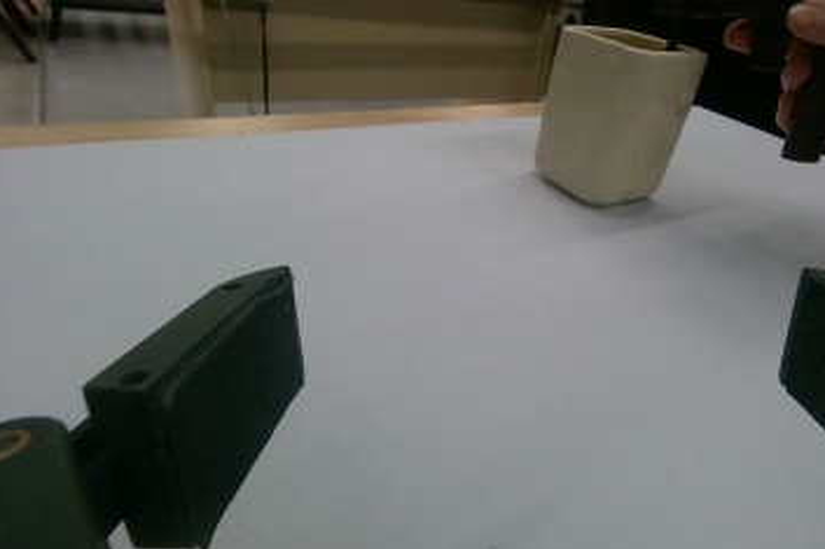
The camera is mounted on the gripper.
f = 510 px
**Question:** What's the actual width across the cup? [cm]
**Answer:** about 9.7 centimeters

